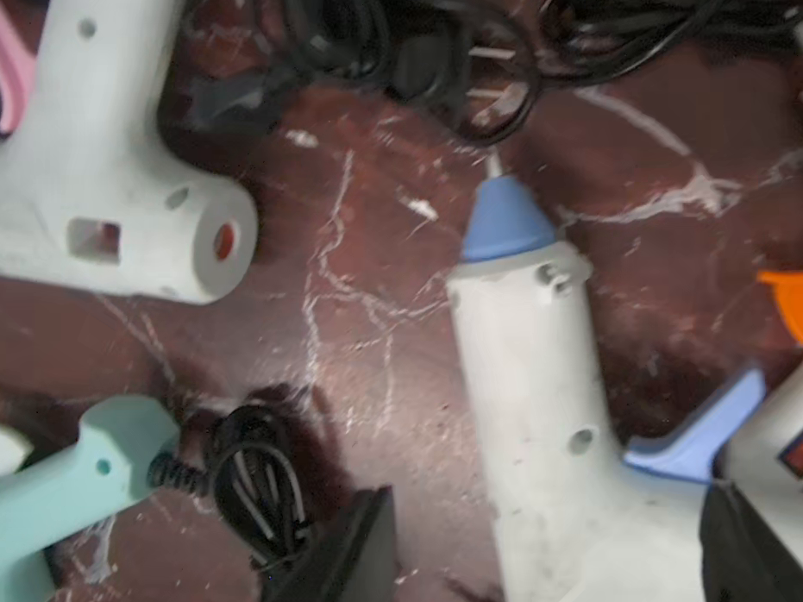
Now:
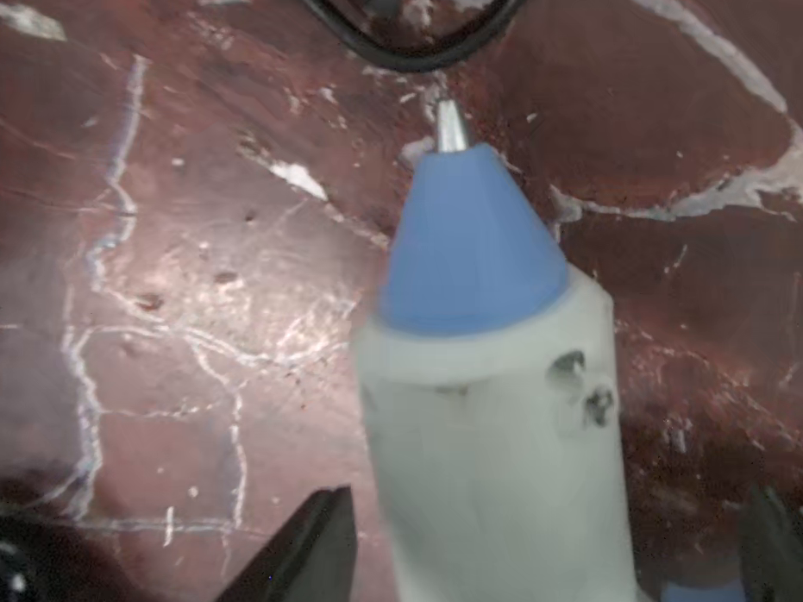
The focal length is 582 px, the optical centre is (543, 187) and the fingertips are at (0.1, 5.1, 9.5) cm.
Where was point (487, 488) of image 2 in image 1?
[508, 332]
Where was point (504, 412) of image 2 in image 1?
[515, 292]
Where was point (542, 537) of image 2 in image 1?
[539, 361]
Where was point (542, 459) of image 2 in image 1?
[533, 314]
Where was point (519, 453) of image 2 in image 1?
[522, 312]
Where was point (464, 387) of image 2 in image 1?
[495, 278]
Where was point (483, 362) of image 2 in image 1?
[504, 267]
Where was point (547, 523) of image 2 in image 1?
[540, 353]
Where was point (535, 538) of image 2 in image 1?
[533, 360]
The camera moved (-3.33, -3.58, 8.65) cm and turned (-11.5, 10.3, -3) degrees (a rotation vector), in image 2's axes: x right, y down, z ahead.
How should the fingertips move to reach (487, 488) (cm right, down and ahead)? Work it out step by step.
In image 1: (508, 332)
Lens distortion: small
Without the rotation = (508, 332) rotated by (11.5, -10.3, 3) degrees = (398, 210)
Parallax in y = 210 - 488 = -278 px
Pixels from centre = 210 - 187 = 23 px
Depth = (focal length * move down - pixels from centre * move ahead) / parallax = (582 * (-3.58) - 23 * 8.65) / (-278) = (-2083.56 - 198.95) / (-278) = -2282.51 / (-278) = 8.2 cm
Right of the camera: about -0.8 cm
Down from the camera: about 4.0 cm
From the fingertips = (right, down, depth) - fingertips = (-0.8, 4.0, 8.2) - (0.1, 5.1, 9.5) = (-0.9, -1.1, -1.3) cm
Would the fingertips close on that exact spot? maybe
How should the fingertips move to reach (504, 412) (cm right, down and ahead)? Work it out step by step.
In image 1: (515, 292)
Lens distortion: small
Without the rotation = (515, 292) rotated by (11.5, -10.3, 3) degrees = (407, 171)
Parallax in y = 171 - 412 = -241 px
Pixels from centre = 171 - 187 = -16 px
Depth = (focal length * move down - pixels from centre * move ahead) / parallax = (582 * (-3.58) - (-16) * 8.65) / (-241) = (-2083.56 - (-138.4)) / (-241) = -1945.16 / (-241) = 8.1 cm
Right of the camera: about -0.5 cm
Down from the camera: about 2.9 cm
From the fingertips = (right, down, depth) - fingertips = (-0.5, 2.9, 8.1) - (0.1, 5.1, 9.5) = (-0.6, -2.2, -1.4) cm
Would the fingertips close on that exact spot? no
